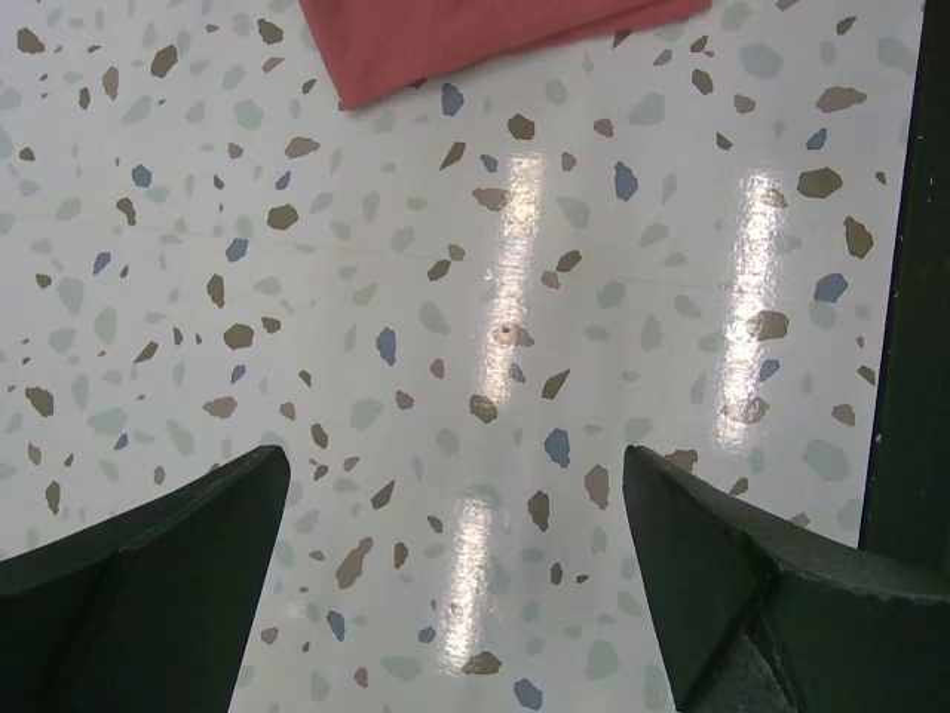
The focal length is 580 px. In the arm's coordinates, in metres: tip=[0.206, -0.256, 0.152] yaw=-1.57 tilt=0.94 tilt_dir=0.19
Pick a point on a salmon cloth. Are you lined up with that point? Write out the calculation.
Salmon cloth: pixel (380, 45)
Going straight down, the gripper lands at: (534, 432)
Offset right in the picture ≈ -0.079 m
Offset up in the picture ≈ 0.202 m
Picture right, in the arm's axes = (cos(yaw), sin(yaw)) = (cos(-1.57), sin(-1.57)) = (0.001, -1.000)
Picture up, in the arm's axes = (-sin(yaw), cos(yaw)) = (1.000, 0.001)
Move = offset right × picture right + offset up × picture up = -0.079 × (0.001, -1.000) + 0.202 × (1.000, 0.001) = (0.202, 0.079) m
New position = tip + move = (0.206, -0.256) + (0.202, 0.079) = (0.408, -0.177) m
Distance to move = √(0.202² + 0.079²) = 0.217 m
Lined up (within 0.02 m)? 0.217 ≥ 0.02, so no
